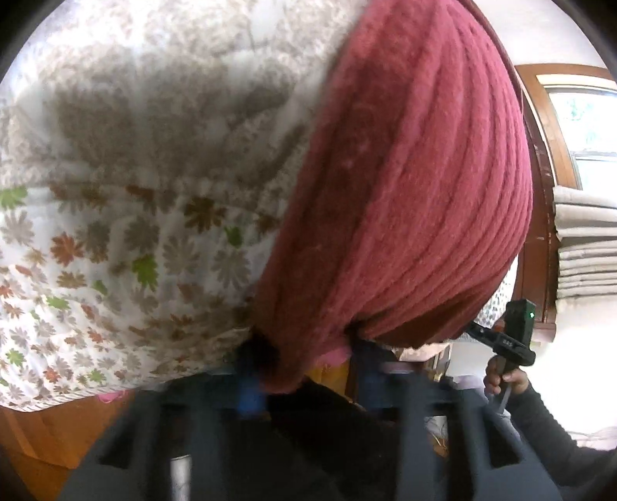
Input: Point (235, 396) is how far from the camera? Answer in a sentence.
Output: Seen from the camera, point (235, 396) lies at a depth of 0.072 m.
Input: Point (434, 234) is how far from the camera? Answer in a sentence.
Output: Seen from the camera, point (434, 234) lies at a depth of 0.075 m.
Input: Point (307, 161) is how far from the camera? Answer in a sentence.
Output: Seen from the camera, point (307, 161) lies at a depth of 0.064 m.
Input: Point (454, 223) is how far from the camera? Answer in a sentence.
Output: Seen from the camera, point (454, 223) lies at a depth of 0.075 m.
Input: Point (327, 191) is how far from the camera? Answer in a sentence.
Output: Seen from the camera, point (327, 191) lies at a depth of 0.064 m.
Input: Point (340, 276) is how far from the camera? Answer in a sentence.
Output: Seen from the camera, point (340, 276) lies at a depth of 0.069 m.
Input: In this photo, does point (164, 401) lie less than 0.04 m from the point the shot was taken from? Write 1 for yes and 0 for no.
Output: 0
